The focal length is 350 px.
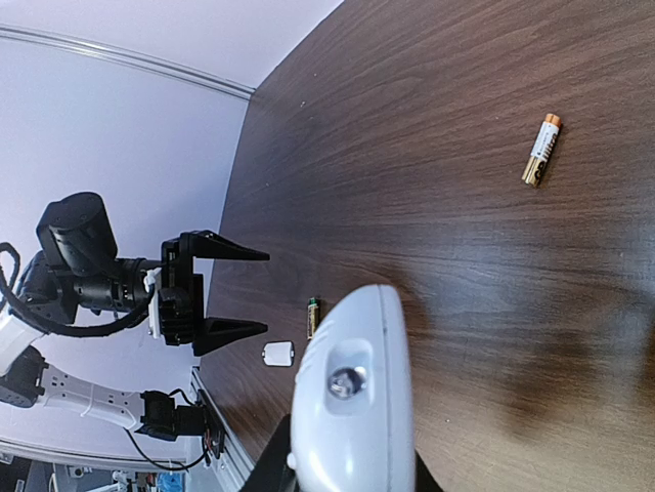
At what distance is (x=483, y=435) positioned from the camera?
0.167 metres

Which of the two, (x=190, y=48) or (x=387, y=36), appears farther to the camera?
(x=190, y=48)

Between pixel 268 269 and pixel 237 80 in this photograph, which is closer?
pixel 268 269

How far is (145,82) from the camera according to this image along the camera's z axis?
2.355ft

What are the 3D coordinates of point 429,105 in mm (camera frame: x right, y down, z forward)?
(79, -113, 260)

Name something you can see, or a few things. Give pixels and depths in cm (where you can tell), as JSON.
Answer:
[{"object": "remote control", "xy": [352, 409]}, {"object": "battery", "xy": [542, 151], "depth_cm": 16.3}]

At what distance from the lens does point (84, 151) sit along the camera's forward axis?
649 millimetres

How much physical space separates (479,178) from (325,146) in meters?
0.230

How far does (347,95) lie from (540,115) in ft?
0.833

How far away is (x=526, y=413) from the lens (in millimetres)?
149

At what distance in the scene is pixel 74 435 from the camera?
60.7 centimetres

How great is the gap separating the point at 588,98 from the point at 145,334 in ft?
2.935

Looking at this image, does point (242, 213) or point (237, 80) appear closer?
point (242, 213)

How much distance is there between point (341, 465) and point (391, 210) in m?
0.240

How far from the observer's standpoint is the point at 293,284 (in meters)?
0.402

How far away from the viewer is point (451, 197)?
227mm

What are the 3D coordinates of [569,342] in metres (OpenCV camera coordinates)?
(0.118, 0.049, 0.140)

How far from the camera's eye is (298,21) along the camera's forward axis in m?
0.558
